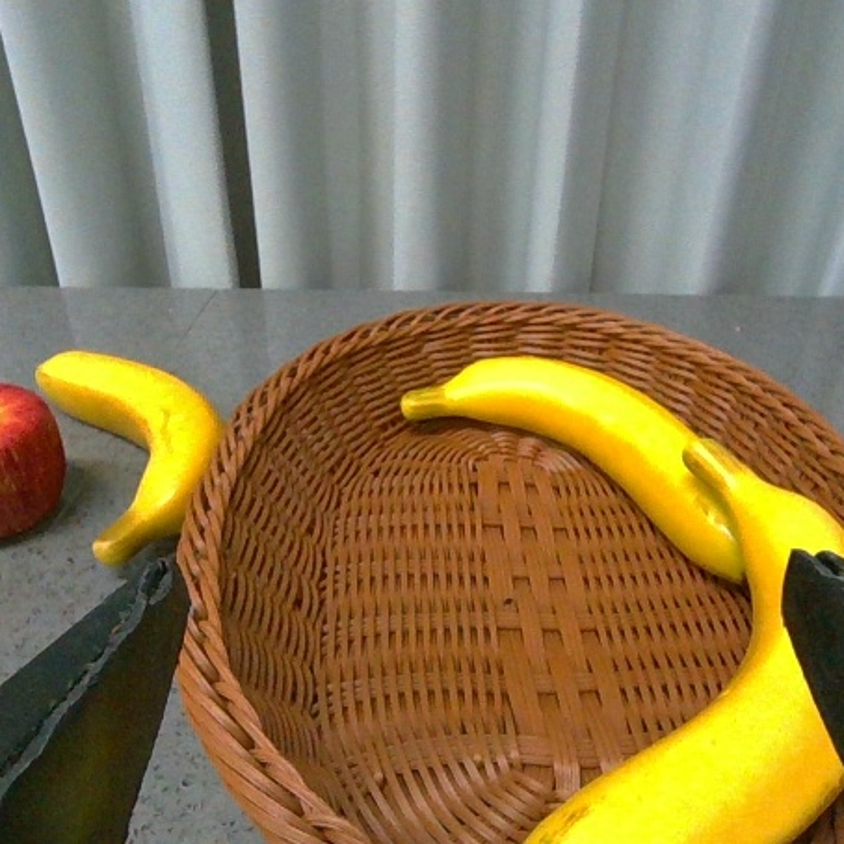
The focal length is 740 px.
Suppose the image is mirrored across its horizontal midline. Is the yellow banana at column 123, row 396 then right or left of centre?
a. left b. right
Answer:
a
If this photo were printed mirror-reversed across a two-page spread, which page would the yellow banana at column 123, row 396 be on, right or left?
a. left b. right
Answer:
b
